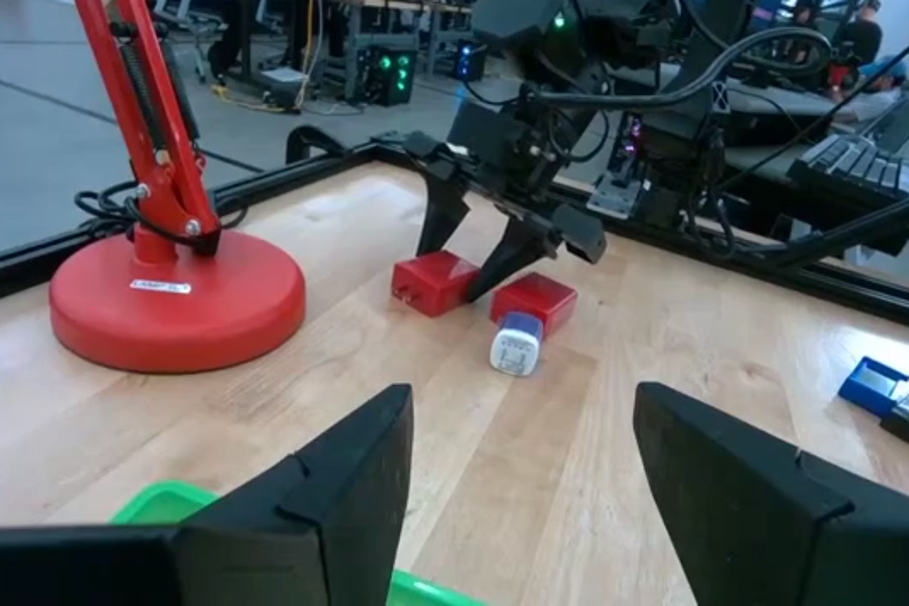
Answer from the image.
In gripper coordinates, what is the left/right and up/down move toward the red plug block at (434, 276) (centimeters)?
Left 3.8 centimeters, down 6.3 centimeters.
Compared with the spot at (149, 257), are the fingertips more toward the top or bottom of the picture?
Bottom.
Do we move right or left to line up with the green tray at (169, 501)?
Left.
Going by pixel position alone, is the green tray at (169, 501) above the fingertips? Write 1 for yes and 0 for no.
0.
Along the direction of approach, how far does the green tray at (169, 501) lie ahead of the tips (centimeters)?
4.5 centimeters.
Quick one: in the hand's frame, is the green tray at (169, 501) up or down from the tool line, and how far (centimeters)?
Down 6.3 centimeters.
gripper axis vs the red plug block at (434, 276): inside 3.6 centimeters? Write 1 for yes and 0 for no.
0
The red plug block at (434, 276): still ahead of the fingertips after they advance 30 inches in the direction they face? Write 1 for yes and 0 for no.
0
